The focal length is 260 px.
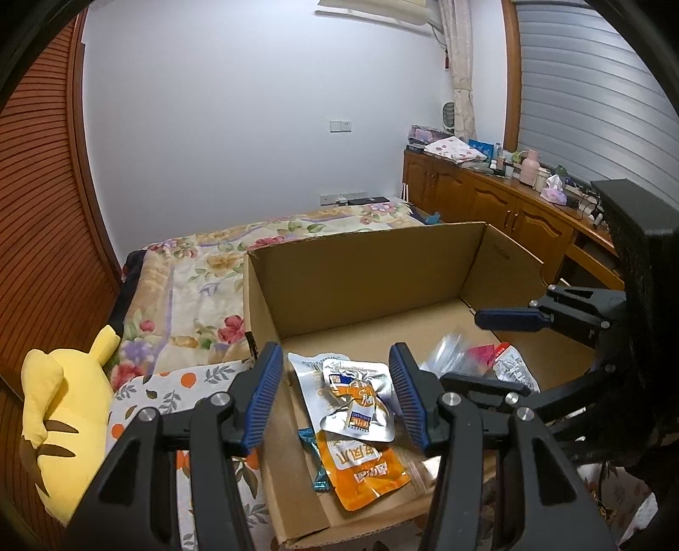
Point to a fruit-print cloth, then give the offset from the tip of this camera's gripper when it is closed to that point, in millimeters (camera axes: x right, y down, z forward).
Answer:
[170,386], offset (-195, 87, 110)

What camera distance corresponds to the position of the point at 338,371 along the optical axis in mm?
229

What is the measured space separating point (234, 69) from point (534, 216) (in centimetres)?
205.5

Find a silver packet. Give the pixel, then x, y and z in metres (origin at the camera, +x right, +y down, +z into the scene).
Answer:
[354,396], at (0.015, 0.098, 0.208)

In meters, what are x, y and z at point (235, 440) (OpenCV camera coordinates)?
(-0.029, 0.045, 0.060)

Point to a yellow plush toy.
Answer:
(64, 407)

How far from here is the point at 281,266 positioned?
257 mm

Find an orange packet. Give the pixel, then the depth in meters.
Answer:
[365, 471], 0.166 meters

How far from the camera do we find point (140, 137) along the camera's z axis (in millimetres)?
1206

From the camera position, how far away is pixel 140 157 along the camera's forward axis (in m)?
1.286

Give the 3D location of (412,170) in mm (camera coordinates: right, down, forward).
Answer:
(628, -935, 1992)

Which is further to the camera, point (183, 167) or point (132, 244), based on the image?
point (132, 244)

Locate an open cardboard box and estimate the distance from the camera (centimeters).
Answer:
(365,271), 29.2 centimeters

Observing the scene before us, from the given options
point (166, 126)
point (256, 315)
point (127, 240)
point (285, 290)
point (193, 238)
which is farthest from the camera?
point (127, 240)

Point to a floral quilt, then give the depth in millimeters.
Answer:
[204,271], 912 millimeters

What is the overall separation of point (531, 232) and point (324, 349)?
1386 mm

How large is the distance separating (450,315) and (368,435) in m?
0.217

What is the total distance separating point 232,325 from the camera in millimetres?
696

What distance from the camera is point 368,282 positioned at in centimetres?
30.2

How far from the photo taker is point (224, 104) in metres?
1.343

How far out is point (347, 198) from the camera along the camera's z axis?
2.132 meters

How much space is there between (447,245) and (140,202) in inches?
80.95

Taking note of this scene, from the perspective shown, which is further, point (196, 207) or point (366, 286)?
point (196, 207)
